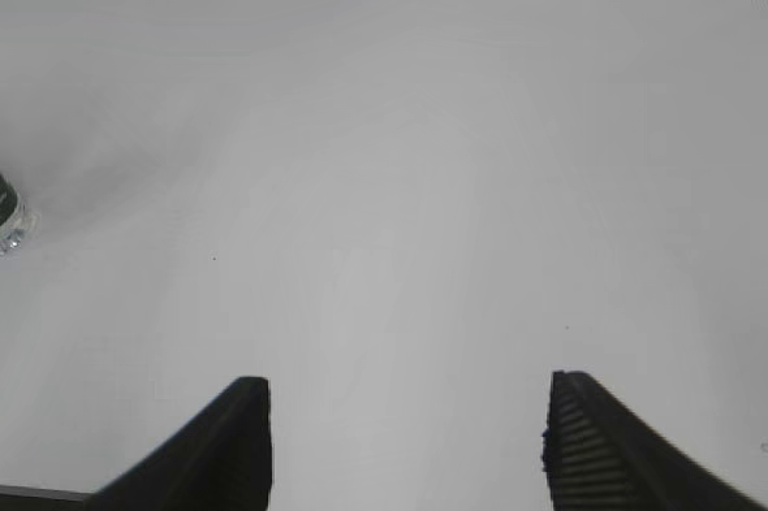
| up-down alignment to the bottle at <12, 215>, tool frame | Down: 0.056 m. |
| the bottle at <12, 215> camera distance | 0.415 m. |
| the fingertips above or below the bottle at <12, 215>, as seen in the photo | Below. |
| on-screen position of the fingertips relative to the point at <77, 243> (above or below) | Below. |
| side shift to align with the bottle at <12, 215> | Left: 0.253 m. |
